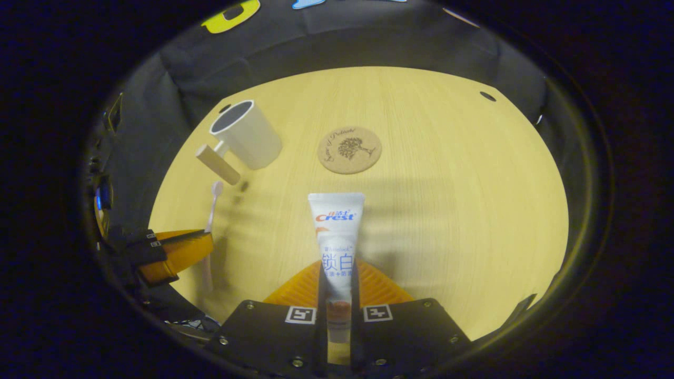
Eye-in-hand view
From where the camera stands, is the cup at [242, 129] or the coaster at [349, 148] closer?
cup
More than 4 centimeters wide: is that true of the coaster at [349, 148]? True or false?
true
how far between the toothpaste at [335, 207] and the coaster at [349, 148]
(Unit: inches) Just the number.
4.9
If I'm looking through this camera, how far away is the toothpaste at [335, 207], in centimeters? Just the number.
12.9
